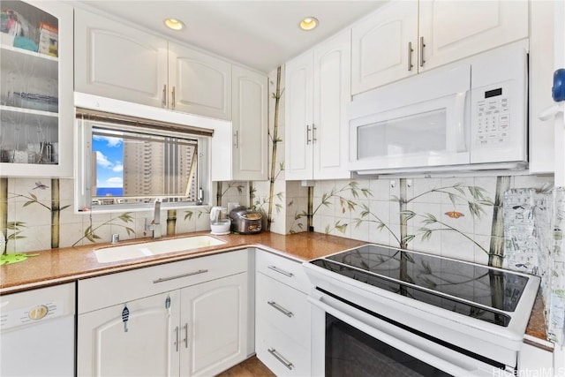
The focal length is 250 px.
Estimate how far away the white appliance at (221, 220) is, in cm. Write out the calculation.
Endpoints: (220, 206), (220, 235)
Physical size: about 23.9 cm
Apparent size = 235 - 206 = 29 px
Depth = focal length * physical size / apparent size = 250 * 23.9 / 29 = 206.0 cm
